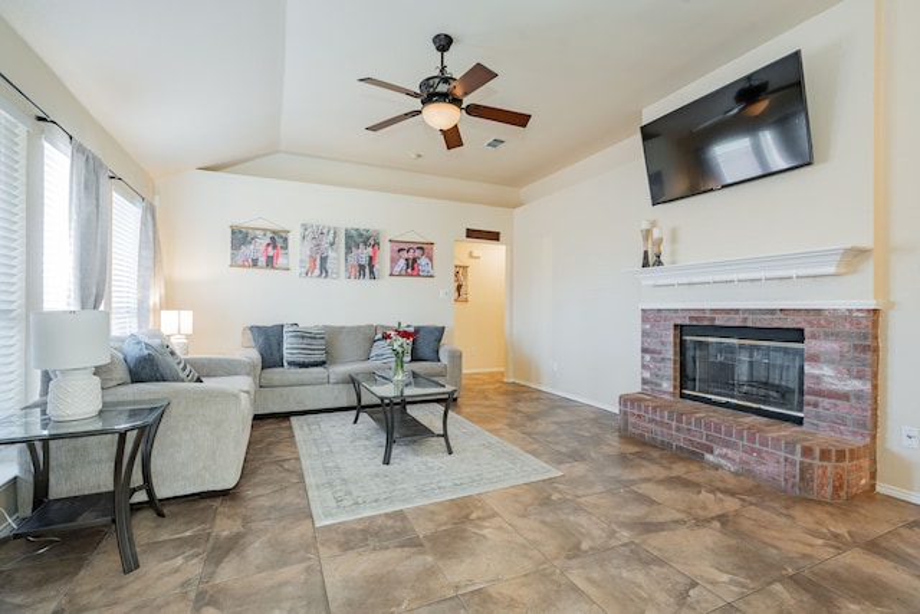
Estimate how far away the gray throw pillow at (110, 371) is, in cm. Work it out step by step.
Edges: (111, 348), (126, 384)
True size ≈ 21.9 cm
Size in pixels = sqrt((126 - 111)^2 + (384 - 348)^2) = 39 px
Focal length ≈ 420 px
Depth = focal length * true size / size in pixels = 420 * 21.9 / 39 = 235.8 cm
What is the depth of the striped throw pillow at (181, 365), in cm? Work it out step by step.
Edges: (166, 343), (200, 383)
True size ≈ 36.9 cm
Size in pixels = sqrt((200 - 166)^2 + (383 - 343)^2) = 52 px
Depth = focal length * true size / size in pixels = 420 * 36.9 / 52 = 298.0 cm
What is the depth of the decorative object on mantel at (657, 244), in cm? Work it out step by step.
Edges: (657, 226), (657, 266)
True size ≈ 36.2 cm
Size in pixels = 266 - 226 = 40 px
Depth = focal length * true size / size in pixels = 420 * 36.2 / 40 = 380.1 cm
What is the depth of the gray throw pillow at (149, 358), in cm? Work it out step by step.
Edges: (123, 358), (179, 358)
True size ≈ 33.4 cm
Size in pixels = 179 - 123 = 56 px
Depth = focal length * true size / size in pixels = 420 * 33.4 / 56 = 250.5 cm
